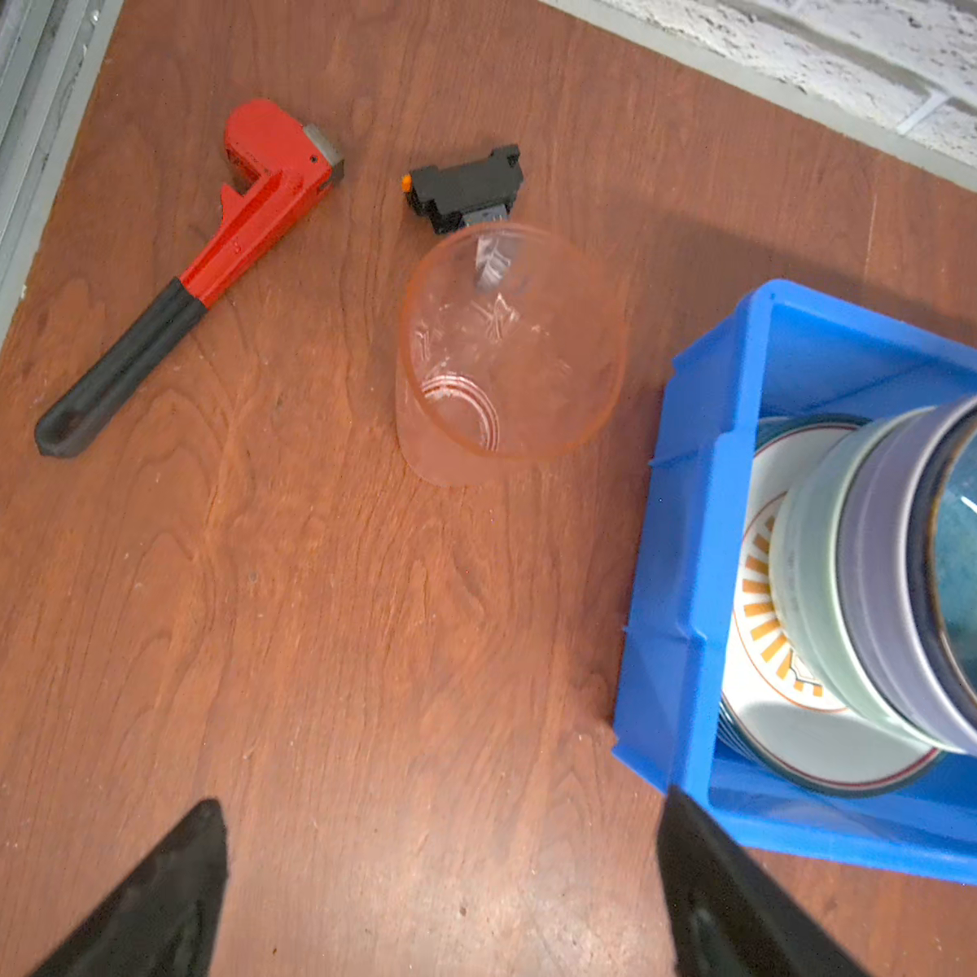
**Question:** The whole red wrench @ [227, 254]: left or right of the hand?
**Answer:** left

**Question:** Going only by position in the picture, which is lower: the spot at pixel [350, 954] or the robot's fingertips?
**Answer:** the spot at pixel [350, 954]

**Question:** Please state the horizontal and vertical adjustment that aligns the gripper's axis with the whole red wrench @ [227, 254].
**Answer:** 12.0 cm to the left, then 6.8 cm up

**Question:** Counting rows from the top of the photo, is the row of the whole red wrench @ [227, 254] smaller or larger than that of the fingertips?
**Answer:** smaller

